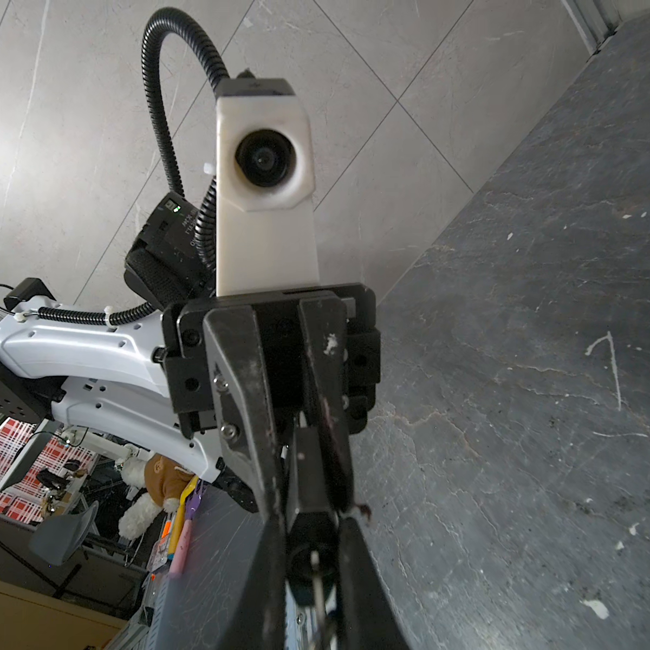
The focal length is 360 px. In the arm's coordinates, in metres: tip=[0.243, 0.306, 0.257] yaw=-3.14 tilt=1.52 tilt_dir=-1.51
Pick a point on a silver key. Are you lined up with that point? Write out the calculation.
Silver key: at (319, 591)
Spot straight below the gripper: below the picture
Offset right in the picture ≈ 0.012 m
Offset up in the picture ≈ -0.019 m (as if seen from straight overhead; perspective puts the point's pixel above the landing spot)
Picture right, in the arm's axes = (cos(yaw), sin(yaw)) = (cos(-3.14), sin(-3.14)) = (-1.000, -0.002)
Picture up, in the arm's axes = (-sin(yaw), cos(yaw)) = (0.002, -1.000)
Move = offset right · picture right + offset up · picture up = 0.012 · (-1.000, -0.002) + (-0.019) · (0.002, -1.000) = (-0.012, 0.019) m
New position = tip + move = (0.243, 0.306) + (-0.012, 0.019) = (0.231, 0.325) m
Distance to move = √((-0.012)² + 0.019²) = 0.022 m
Lined up (within 0.02 m)? 0.022 ≥ 0.02, so no
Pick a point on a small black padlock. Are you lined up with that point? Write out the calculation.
Small black padlock: at (312, 528)
Spot straight below the gripper: below the picture
Offset right in the picture ≈ 0.010 m
Offset up in the picture ≈ -0.006 m (as if seen from straight overhead; perspective puts the point's pixel above the landing spot)
Picture right, in the arm's axes = (cos(yaw), sin(yaw)) = (cos(-3.14), sin(-3.14)) = (-1.000, -0.002)
Picture up, in the arm's axes = (-sin(yaw), cos(yaw)) = (0.002, -1.000)
Move = offset right · picture right + offset up · picture up = 0.010 · (-1.000, -0.002) + (-0.006) · (0.002, -1.000) = (-0.010, 0.006) m
New position = tip + move = (0.243, 0.306) + (-0.010, 0.006) = (0.233, 0.312) m
Distance to move = √((-0.010)² + 0.006²) = 0.012 m
Lined up (within 0.02 m)? 0.012 < 0.02, so yes
